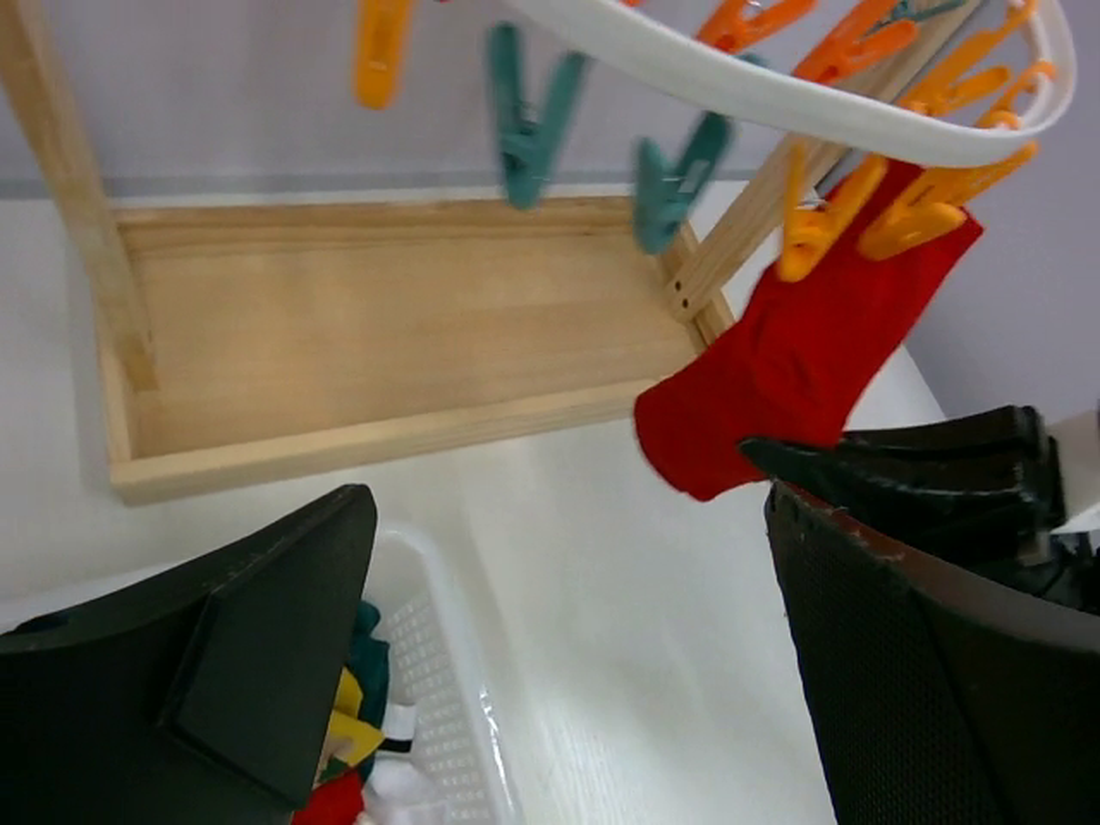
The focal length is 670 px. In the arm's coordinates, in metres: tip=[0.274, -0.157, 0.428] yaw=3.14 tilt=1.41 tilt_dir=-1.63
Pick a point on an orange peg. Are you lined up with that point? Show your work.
Orange peg: pixel (731, 30)
Going straight down, the gripper lands at: (390, 702)
Offset right in the picture ≈ 0.084 m
Offset up in the picture ≈ 0.243 m
Picture right, in the arm's axes = (cos(yaw), sin(yaw)) = (cos(3.14), sin(3.14)) = (-1.000, 0.002)
Picture up, in the arm's axes = (-sin(yaw), cos(yaw)) = (-0.002, -1.000)
Move = offset right · picture right + offset up · picture up = 0.084 · (-1.000, 0.002) + 0.243 · (-0.002, -1.000) = (-0.084, -0.243) m
New position = tip + move = (0.274, -0.157) + (-0.084, -0.243) = (0.190, -0.400) m
Length of the move = √((-0.084)² + (-0.243)²) = 0.257 m
Lined up (within 0.02 m)? 0.257 ≥ 0.02, so no
